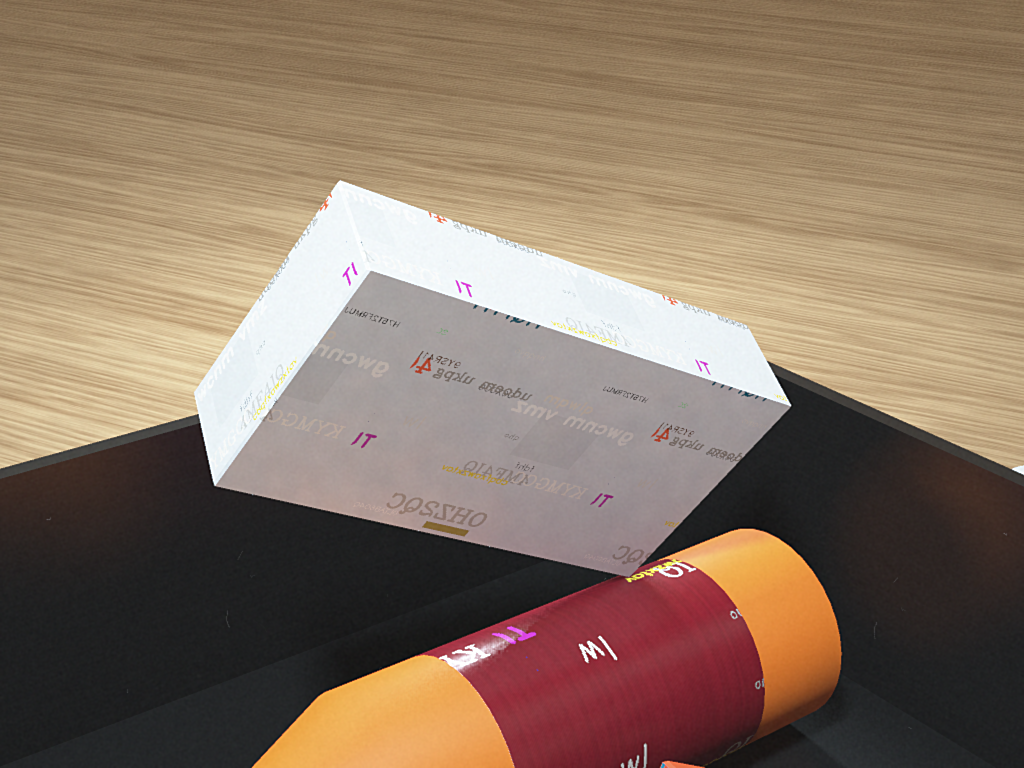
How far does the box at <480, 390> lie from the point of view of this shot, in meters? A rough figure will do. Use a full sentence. The z-distance from the camera to the box at <480, 390> is 0.5 m.
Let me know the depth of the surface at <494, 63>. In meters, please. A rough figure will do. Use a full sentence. The depth of the surface at <494, 63> is 1.7 m.
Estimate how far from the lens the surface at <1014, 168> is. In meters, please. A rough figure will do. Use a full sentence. Looking through the camera, the surface at <1014, 168> is about 1.4 m away.
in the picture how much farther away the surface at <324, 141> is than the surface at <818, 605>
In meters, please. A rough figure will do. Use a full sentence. Relative to the surface at <818, 605>, the surface at <324, 141> is further back by 0.8 m.
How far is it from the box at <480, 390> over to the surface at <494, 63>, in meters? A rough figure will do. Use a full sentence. From the box at <480, 390> to the surface at <494, 63> it is 1.2 m.
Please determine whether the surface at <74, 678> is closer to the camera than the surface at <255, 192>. yes
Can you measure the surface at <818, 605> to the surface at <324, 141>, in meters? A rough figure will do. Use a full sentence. Measured in 3D, the distance from the surface at <818, 605> to the surface at <324, 141> is 0.9 m.
